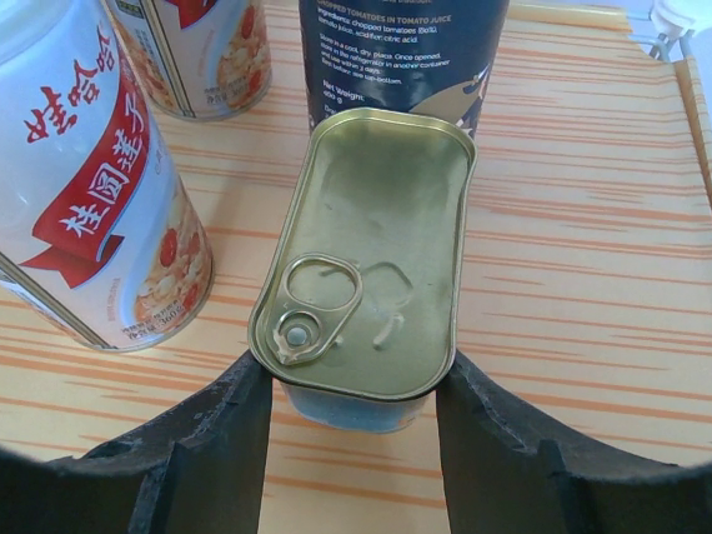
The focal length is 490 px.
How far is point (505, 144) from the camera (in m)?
0.230
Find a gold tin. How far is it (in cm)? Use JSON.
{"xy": [351, 325], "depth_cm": 13.2}
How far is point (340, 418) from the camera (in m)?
0.145
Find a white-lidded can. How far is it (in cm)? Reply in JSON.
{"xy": [76, 213], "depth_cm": 11.8}
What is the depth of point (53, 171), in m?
0.107
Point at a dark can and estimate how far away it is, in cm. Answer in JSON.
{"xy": [417, 56], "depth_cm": 15.0}
